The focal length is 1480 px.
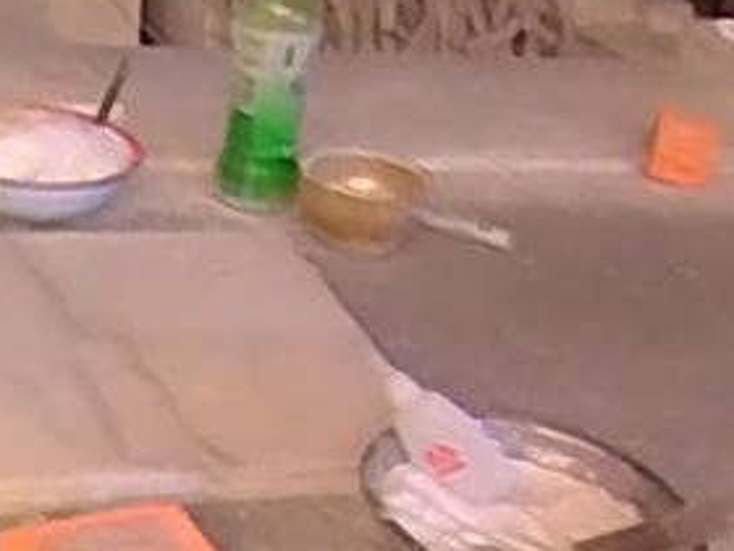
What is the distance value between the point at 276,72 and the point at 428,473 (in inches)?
17.29

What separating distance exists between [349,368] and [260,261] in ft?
0.505

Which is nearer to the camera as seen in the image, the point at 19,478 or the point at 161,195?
the point at 19,478

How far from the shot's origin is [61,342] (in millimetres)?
863

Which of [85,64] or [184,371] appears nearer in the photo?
[184,371]

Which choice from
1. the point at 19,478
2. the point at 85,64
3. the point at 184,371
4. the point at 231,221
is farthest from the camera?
the point at 85,64

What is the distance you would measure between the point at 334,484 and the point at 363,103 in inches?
24.33

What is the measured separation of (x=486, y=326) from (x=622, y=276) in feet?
0.530

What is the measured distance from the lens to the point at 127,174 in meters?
1.082

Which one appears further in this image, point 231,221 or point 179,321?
point 231,221

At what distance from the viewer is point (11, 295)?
90.0 centimetres

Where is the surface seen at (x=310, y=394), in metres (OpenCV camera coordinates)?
(-0.033, 0.069, 0.856)

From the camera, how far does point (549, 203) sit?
4.171ft

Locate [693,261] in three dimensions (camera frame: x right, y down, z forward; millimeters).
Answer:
(256, -11, 1215)

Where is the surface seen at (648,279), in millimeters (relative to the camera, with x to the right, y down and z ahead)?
(214, 3, 1170)

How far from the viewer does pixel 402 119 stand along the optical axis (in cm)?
138.8

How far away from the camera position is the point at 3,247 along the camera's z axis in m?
0.959

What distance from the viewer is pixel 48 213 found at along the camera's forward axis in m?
1.028

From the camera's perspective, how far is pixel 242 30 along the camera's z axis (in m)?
1.115

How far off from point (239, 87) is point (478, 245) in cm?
21.8

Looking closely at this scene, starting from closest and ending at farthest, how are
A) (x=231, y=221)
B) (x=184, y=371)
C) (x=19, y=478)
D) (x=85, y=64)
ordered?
(x=19, y=478), (x=184, y=371), (x=231, y=221), (x=85, y=64)

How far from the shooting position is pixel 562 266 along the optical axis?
116.9cm
